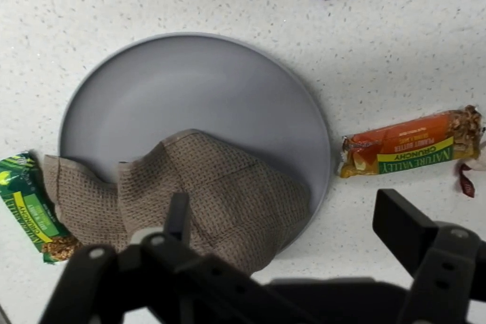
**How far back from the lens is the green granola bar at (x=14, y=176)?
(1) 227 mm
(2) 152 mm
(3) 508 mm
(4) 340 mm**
4

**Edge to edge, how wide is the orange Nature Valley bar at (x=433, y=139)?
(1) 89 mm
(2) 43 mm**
2

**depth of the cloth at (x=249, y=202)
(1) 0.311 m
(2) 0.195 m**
1

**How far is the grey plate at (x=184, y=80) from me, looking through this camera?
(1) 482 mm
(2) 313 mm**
2

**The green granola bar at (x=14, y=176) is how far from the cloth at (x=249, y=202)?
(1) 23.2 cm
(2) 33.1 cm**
1

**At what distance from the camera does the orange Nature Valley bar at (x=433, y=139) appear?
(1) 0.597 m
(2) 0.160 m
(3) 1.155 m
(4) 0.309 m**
4

